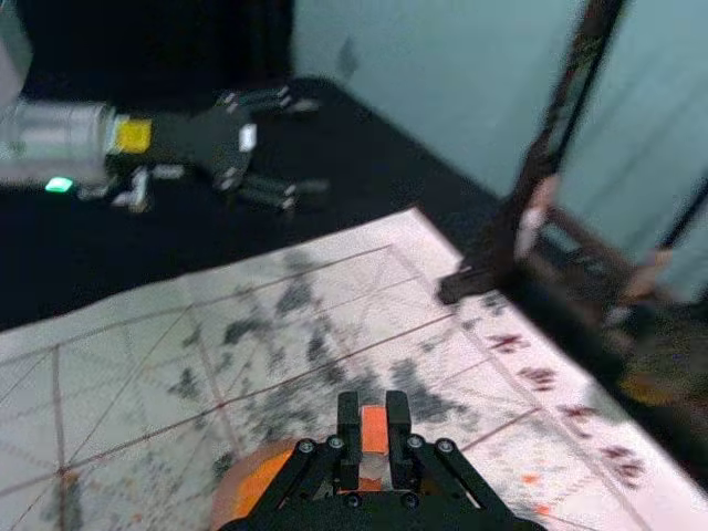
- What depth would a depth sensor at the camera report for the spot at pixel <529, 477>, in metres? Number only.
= 0.27
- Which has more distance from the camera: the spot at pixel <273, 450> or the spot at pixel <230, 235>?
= spot at pixel <230, 235>
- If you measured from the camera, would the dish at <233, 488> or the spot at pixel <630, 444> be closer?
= dish at <233, 488>
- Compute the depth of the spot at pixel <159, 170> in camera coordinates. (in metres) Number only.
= 0.30
